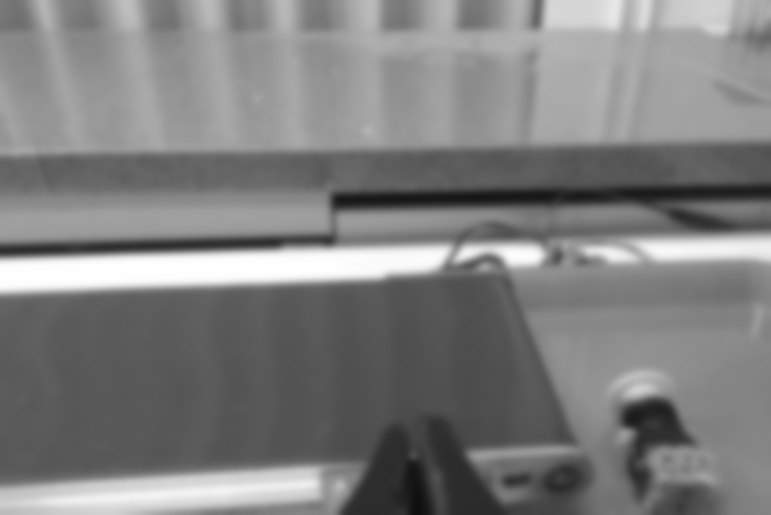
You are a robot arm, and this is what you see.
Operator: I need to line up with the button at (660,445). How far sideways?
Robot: Right 4.8 inches.
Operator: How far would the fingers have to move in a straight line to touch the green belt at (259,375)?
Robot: 8.2 inches.
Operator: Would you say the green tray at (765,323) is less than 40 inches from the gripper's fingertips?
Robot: Yes.
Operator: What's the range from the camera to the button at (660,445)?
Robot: 12.5 inches.
